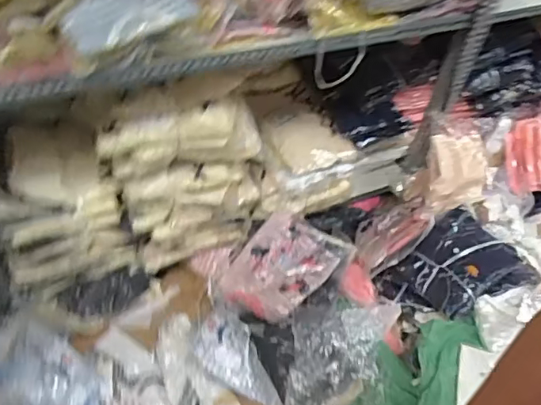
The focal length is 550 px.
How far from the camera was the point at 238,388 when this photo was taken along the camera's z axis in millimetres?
1392

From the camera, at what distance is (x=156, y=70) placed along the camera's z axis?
1081 millimetres

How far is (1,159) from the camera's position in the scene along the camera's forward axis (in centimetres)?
141.9

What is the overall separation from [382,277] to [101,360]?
795mm

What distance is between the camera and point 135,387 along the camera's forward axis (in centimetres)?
138.5

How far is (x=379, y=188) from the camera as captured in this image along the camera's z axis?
1.87m

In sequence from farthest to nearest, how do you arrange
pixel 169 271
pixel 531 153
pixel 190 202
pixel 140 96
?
pixel 531 153, pixel 169 271, pixel 190 202, pixel 140 96

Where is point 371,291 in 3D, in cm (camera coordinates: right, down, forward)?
(28.6, 25.4, 155.7)

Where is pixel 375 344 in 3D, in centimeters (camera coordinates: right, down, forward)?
(26.8, 36.4, 140.0)

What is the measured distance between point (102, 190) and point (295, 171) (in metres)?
0.52

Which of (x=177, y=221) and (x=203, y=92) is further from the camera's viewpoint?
(x=177, y=221)

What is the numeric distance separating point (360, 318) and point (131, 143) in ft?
2.40

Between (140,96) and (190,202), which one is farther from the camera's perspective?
(190,202)

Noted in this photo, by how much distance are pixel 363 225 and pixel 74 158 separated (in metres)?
0.90

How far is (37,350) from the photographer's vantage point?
1355mm

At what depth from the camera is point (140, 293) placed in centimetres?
162.2

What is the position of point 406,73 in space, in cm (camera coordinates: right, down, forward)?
(41.7, -39.7, 167.6)

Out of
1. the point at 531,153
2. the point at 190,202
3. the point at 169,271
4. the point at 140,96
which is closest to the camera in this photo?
the point at 140,96

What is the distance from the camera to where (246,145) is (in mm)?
1433

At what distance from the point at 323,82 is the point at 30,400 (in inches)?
38.88

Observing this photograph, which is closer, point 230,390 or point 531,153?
point 230,390

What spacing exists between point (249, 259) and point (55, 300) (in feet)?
1.81

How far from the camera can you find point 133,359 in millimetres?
1454
